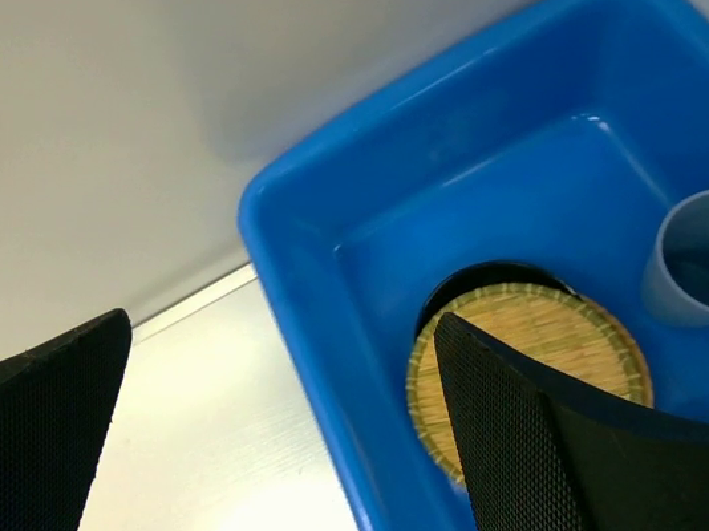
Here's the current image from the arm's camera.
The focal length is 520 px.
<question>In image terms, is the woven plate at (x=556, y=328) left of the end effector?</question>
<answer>nope</answer>
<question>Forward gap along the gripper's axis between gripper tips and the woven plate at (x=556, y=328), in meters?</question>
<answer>about 0.154 meters</answer>
